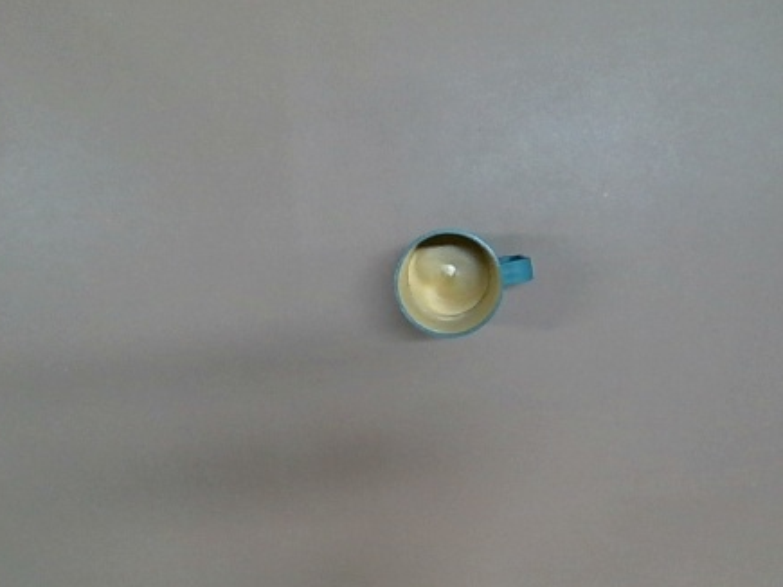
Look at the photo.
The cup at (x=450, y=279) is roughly 93 mm across.
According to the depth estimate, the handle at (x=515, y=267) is 584 mm from the camera.
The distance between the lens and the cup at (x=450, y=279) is 615 mm.
